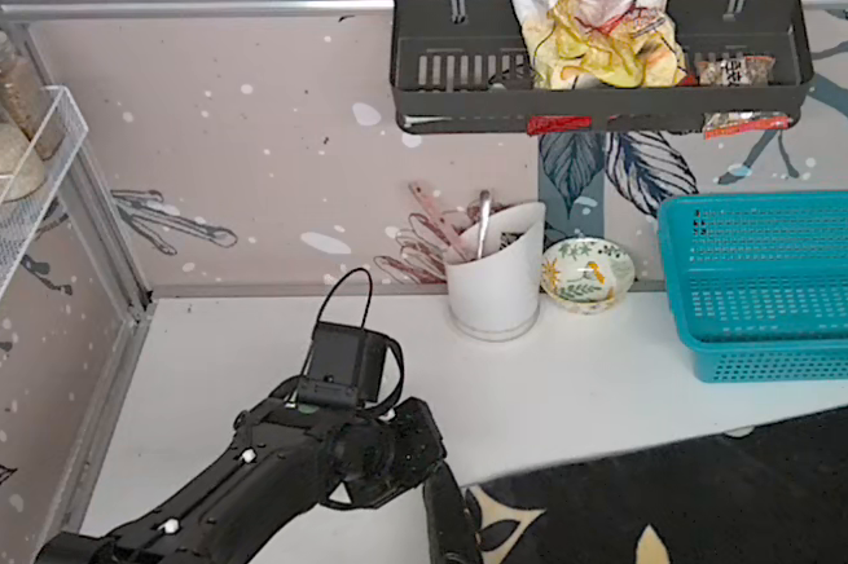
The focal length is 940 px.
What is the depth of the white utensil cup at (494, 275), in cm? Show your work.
Edges: (490, 340), (498, 210)
True span ≈ 16.1 cm
Span in the image = √((498 - 490)² + (340 - 210)²) = 130 px
Depth = focal length · true span / span in the image = 940 · 16.1 / 130 = 116.4 cm
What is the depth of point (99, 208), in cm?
117.8
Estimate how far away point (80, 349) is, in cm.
118.9
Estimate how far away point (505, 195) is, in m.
1.176
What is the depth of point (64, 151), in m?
0.929
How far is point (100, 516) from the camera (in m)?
1.048
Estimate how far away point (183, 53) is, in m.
1.035
